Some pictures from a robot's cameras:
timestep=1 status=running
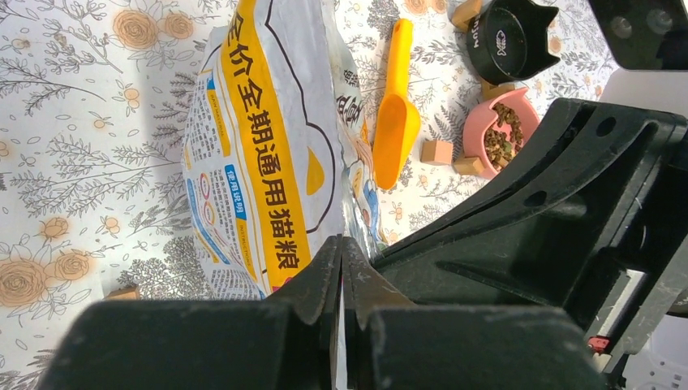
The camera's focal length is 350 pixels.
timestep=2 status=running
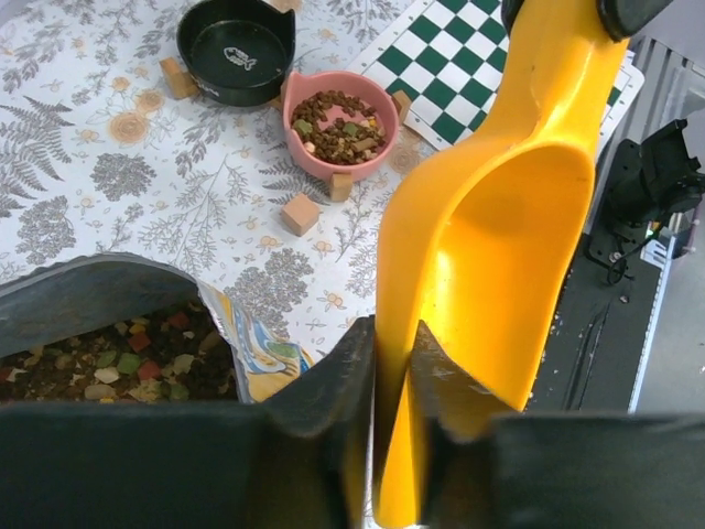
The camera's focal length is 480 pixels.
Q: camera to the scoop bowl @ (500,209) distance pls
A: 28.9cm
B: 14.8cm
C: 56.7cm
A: B: 14.8cm
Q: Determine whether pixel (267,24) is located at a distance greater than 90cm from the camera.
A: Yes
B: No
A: B: No
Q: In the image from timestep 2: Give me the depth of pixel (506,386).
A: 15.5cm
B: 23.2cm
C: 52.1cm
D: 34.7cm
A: A: 15.5cm
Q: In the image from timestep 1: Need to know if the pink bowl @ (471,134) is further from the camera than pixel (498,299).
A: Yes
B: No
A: A: Yes
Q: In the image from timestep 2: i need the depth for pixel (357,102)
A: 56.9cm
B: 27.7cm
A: A: 56.9cm
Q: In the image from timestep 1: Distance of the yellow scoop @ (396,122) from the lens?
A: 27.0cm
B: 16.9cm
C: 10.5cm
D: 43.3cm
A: D: 43.3cm
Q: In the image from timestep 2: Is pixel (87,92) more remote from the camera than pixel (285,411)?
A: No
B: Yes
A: B: Yes
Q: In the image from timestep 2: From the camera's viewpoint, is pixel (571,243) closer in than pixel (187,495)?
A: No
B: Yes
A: A: No
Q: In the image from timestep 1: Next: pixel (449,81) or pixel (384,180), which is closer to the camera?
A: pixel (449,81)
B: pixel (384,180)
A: B: pixel (384,180)
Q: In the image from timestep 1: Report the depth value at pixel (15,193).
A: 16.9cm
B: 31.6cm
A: B: 31.6cm
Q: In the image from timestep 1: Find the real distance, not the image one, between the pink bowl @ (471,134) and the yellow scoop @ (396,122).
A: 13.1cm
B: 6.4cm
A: A: 13.1cm
